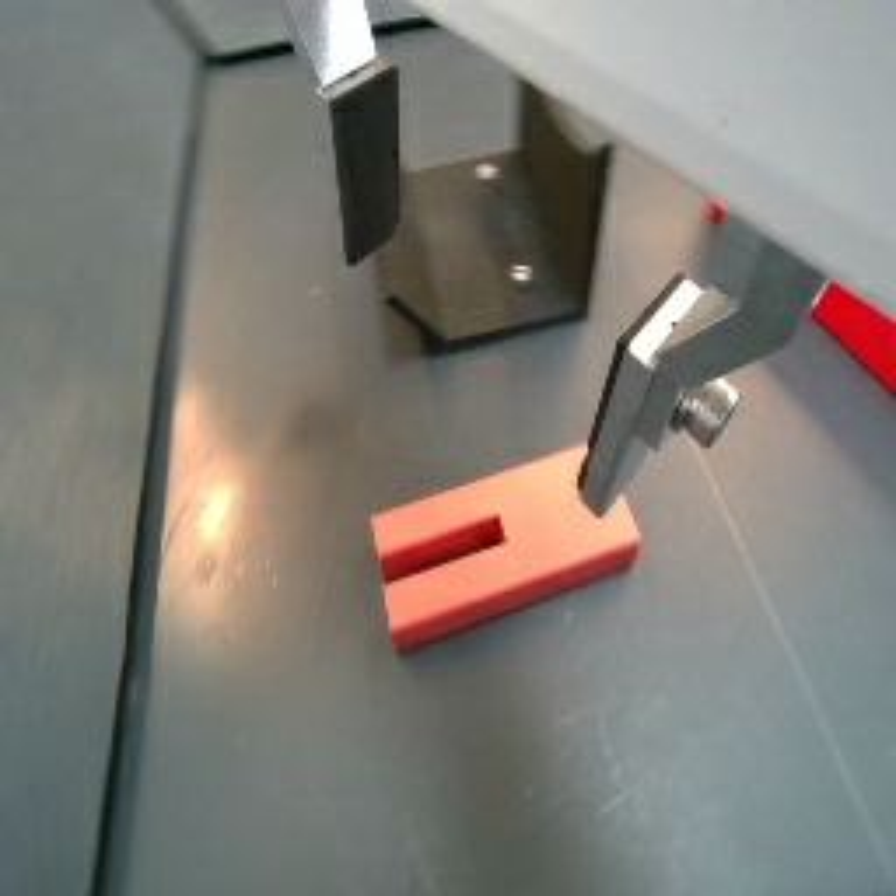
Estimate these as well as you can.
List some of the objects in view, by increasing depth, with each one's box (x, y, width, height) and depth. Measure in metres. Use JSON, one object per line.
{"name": "red plastic object", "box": [371, 444, 269, 207], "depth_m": 0.231}
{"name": "red plastic object", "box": [812, 284, 84, 112], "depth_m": 0.262}
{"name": "black metal bracket", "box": [378, 80, 234, 270], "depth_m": 0.311}

